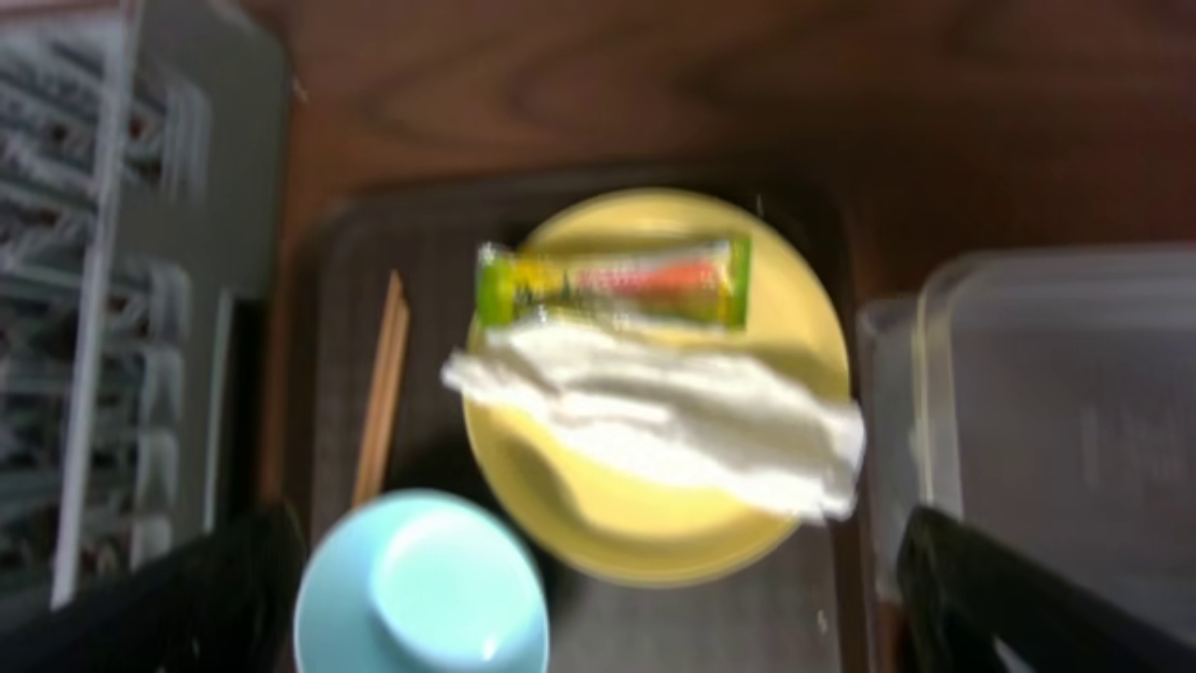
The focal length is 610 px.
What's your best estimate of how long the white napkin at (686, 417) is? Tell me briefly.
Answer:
Measured end to end, the white napkin at (686, 417) is approximately 19.0 centimetres.
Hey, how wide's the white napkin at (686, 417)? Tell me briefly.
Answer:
The white napkin at (686, 417) is approximately 6.4 centimetres in width.
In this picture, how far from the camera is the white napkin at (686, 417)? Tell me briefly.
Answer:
Seen from the camera, the white napkin at (686, 417) lies at a depth of 28.7 centimetres.
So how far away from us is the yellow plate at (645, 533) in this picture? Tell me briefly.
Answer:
The z-distance from the camera to the yellow plate at (645, 533) is 30.0 centimetres.
